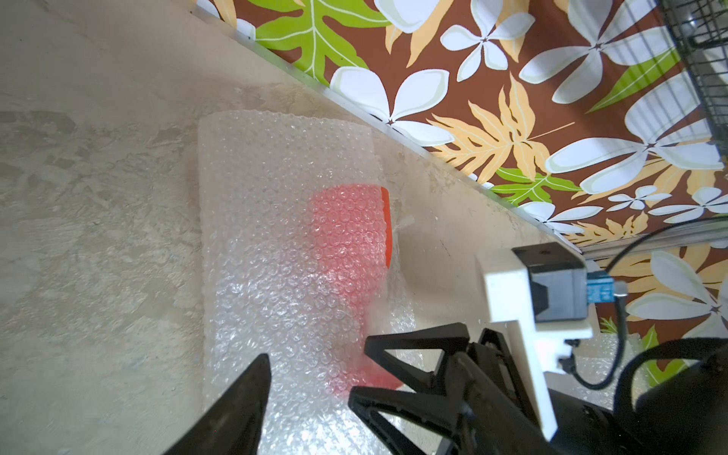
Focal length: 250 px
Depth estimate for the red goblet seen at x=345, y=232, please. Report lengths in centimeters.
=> Somewhere near 25.4 centimetres.
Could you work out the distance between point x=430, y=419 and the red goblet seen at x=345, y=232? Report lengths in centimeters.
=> It's about 15.9 centimetres.
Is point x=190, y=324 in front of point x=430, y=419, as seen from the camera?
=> Nope.
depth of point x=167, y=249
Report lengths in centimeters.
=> It's roughly 21.4 centimetres from the lens.
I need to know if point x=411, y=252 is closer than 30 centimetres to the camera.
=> Nope.
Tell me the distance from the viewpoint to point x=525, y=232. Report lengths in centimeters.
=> Close to 56.5 centimetres.
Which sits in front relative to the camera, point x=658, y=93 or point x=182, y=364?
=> Point x=182, y=364 is closer.
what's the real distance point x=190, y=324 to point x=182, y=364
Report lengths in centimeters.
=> My estimate is 2.8 centimetres.
